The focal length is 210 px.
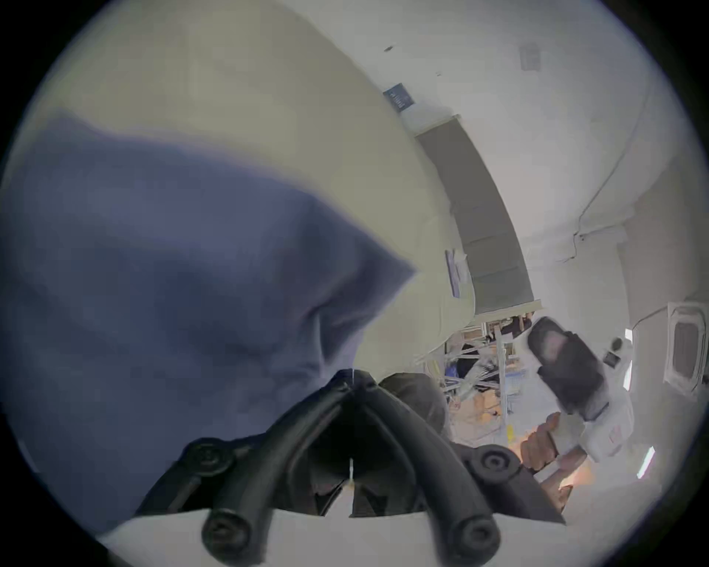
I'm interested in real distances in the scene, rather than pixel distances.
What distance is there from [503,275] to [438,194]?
46.0cm

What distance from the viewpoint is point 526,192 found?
147.7 centimetres

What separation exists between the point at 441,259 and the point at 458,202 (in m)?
0.500

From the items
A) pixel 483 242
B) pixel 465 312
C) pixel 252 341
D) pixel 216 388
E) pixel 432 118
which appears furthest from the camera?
pixel 432 118

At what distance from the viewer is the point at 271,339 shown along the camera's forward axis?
0.546ft

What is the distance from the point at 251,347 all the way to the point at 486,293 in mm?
950

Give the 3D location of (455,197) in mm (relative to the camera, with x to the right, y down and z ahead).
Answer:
(499, -432, 903)

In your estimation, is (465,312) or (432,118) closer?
(465,312)

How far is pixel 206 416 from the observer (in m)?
0.111

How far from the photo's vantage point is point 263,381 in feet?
0.501

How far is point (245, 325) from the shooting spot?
6.02 inches

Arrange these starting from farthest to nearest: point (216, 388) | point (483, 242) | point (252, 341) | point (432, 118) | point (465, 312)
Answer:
point (432, 118)
point (483, 242)
point (465, 312)
point (252, 341)
point (216, 388)

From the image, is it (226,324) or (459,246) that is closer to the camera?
(226,324)

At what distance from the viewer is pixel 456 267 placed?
717mm

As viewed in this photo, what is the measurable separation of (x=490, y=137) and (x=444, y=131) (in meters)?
0.580

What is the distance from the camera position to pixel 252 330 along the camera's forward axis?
0.512 feet

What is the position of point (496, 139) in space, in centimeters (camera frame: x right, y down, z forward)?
(110.8, -113.5, 113.0)

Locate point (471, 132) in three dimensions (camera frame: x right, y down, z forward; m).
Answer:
(0.845, -1.102, 1.102)

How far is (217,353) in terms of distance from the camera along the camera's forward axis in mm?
133

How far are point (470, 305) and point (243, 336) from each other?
0.841 metres

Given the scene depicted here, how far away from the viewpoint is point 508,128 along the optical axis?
1.002 metres

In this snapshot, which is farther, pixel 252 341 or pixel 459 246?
pixel 459 246

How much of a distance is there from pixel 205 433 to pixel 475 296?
3.250ft
